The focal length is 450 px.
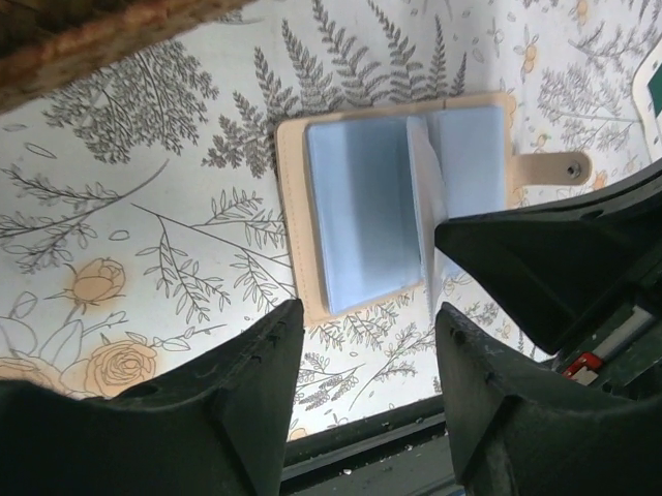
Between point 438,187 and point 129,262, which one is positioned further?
point 438,187

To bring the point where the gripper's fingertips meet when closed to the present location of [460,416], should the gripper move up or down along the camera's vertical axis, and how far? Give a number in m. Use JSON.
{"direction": "down", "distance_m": 0.018}

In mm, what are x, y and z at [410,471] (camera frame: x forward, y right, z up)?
(304, 55, -156)

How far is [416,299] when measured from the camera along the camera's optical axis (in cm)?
27.0

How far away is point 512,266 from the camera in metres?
0.20

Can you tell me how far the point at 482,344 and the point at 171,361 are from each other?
0.15 metres

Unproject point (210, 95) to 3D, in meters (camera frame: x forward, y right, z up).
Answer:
(0.187, -0.049, 0.062)

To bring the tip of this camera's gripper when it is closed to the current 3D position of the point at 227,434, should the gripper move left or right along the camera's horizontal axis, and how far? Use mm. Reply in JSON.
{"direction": "left", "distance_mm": 29}

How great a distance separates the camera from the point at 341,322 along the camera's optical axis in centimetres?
24.7

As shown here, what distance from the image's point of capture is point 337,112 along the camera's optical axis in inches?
8.52

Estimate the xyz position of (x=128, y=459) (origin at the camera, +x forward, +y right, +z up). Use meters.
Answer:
(0.051, -0.022, -0.024)

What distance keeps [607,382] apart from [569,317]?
0.097ft

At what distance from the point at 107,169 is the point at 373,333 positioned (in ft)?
0.52

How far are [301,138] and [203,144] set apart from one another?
4.5 centimetres

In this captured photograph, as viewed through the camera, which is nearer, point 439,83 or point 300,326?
point 300,326

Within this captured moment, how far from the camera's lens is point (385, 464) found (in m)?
0.29

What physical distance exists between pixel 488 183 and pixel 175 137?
0.602 ft

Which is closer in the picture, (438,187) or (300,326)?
(300,326)

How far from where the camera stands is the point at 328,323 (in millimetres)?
242

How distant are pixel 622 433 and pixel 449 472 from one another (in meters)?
0.33

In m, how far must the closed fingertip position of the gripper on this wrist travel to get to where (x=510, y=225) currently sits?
0.09

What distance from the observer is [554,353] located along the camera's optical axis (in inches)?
7.37

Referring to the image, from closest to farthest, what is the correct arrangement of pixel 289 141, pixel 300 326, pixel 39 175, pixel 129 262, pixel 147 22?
pixel 147 22, pixel 300 326, pixel 39 175, pixel 129 262, pixel 289 141

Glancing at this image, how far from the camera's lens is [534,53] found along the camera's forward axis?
0.27 m

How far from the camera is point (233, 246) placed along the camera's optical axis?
0.677 feet

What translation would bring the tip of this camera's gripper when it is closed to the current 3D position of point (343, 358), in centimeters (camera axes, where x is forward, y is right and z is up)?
(10.4, -0.4, -4.2)

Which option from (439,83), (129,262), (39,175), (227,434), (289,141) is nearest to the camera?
(227,434)
